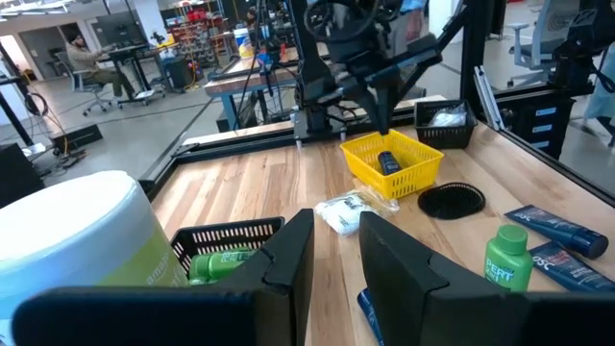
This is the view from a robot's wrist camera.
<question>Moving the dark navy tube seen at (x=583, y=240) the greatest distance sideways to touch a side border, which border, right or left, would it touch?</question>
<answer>left</answer>
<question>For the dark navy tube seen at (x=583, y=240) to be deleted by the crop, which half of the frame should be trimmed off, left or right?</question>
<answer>right</answer>
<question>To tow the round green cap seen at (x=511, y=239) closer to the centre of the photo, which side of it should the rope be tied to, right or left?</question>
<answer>left</answer>
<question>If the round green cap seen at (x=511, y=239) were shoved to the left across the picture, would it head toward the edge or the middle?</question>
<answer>the middle</answer>
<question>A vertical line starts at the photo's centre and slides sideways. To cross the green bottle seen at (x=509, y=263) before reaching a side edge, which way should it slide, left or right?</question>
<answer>right</answer>
